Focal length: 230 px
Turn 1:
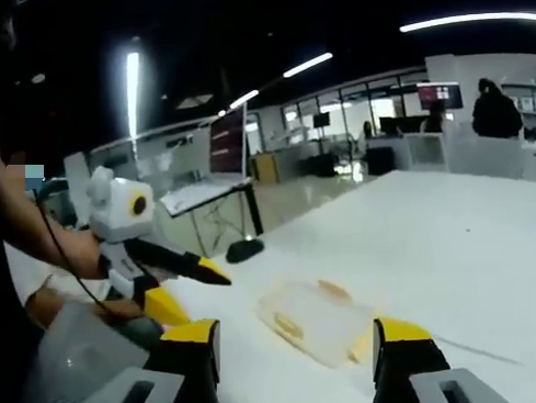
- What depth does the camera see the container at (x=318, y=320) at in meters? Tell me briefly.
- 0.30 metres from the camera.
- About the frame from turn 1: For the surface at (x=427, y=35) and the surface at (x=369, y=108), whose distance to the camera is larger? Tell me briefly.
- The surface at (x=369, y=108) is the farther one.
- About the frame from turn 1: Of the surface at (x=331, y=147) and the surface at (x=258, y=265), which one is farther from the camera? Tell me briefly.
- Looks like the surface at (x=331, y=147).
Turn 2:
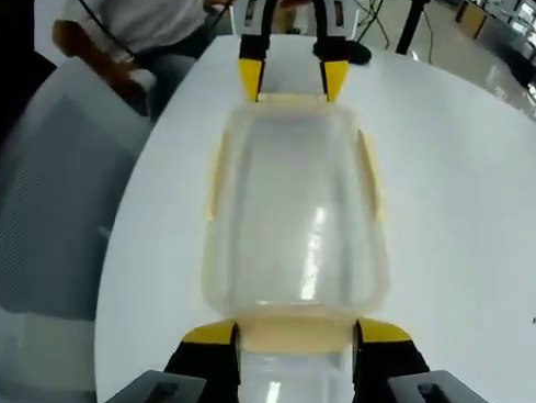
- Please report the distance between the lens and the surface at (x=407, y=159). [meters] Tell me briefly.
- Estimated at 0.24 metres.
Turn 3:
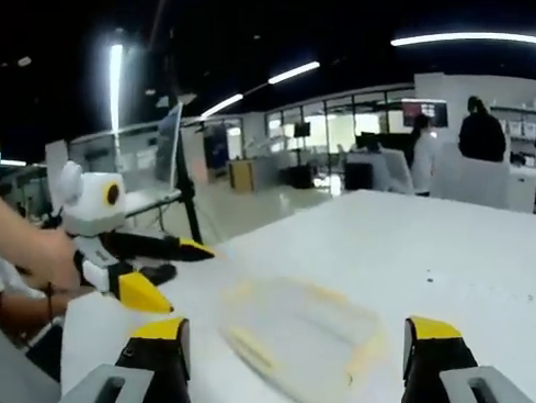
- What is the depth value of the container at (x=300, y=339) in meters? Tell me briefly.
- The camera is 0.27 metres from the container at (x=300, y=339).
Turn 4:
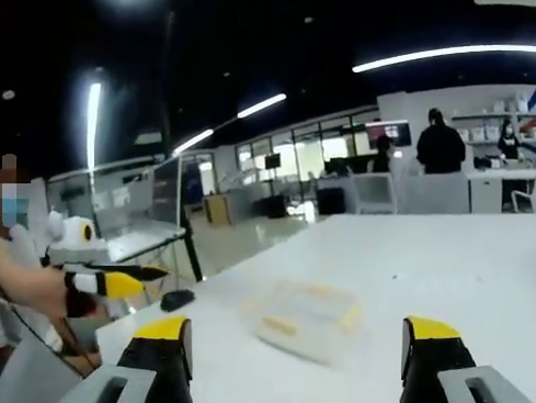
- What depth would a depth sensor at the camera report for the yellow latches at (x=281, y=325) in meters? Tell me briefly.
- I'd estimate 0.31 metres.
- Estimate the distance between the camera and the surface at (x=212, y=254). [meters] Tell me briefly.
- Roughly 3.44 metres.
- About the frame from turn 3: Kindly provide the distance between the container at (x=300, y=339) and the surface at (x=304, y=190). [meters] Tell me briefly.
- Estimated: 4.54 metres.
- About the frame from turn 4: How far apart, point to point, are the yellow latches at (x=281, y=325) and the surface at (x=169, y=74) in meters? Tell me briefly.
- Close to 3.70 metres.
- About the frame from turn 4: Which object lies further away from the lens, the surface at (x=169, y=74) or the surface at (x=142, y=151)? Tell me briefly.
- It would be the surface at (x=142, y=151).
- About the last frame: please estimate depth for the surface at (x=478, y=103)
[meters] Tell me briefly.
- 3.09 metres or so.
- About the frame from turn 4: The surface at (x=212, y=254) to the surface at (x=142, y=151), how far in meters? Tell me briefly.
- Just about 3.48 metres.
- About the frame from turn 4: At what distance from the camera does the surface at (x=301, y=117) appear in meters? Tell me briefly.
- About 5.73 metres from the camera.
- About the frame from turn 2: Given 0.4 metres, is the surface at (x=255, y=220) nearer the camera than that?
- yes
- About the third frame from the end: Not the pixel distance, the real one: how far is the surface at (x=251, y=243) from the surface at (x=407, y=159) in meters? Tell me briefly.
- Approximately 0.21 metres.
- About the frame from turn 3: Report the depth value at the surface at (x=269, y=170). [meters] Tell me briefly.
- Maybe 5.26 metres.
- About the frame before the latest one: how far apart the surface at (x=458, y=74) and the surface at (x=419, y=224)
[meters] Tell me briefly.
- 5.39 metres
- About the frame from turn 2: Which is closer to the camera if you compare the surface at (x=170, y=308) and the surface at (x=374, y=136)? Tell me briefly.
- The surface at (x=170, y=308) is closest.
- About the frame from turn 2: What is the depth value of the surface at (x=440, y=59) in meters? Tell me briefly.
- 1.69 metres from the camera.
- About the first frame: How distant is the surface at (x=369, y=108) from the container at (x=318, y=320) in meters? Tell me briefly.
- approx 5.85 metres
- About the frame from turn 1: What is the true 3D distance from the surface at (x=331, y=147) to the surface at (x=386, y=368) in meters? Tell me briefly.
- Roughly 5.58 metres in a straight line.
